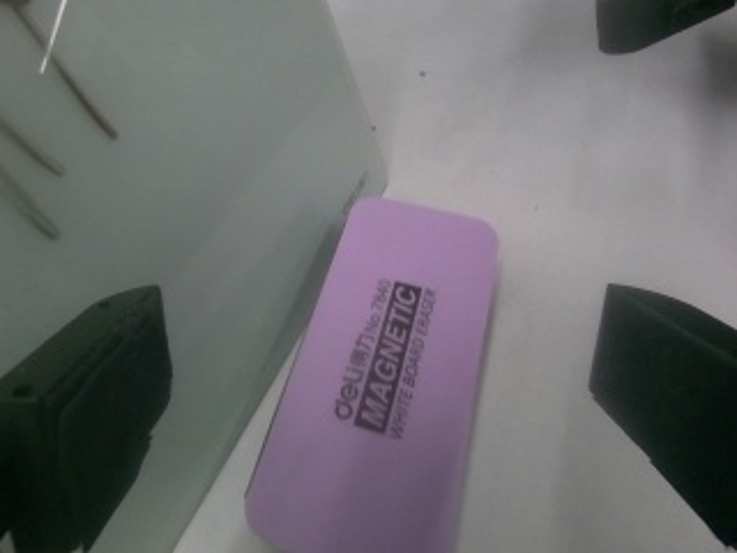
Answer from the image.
Based on this photo, what's the distance between the spot at 394,167 and the spot at 242,328 in millimetres?
Answer:
107mm.
hey which is further back, the spot at 394,167 or the spot at 162,498
Answer:
The spot at 394,167.
Depth-wise, which is further back, the spot at 242,328 or the spot at 500,270?
Answer:
The spot at 500,270.
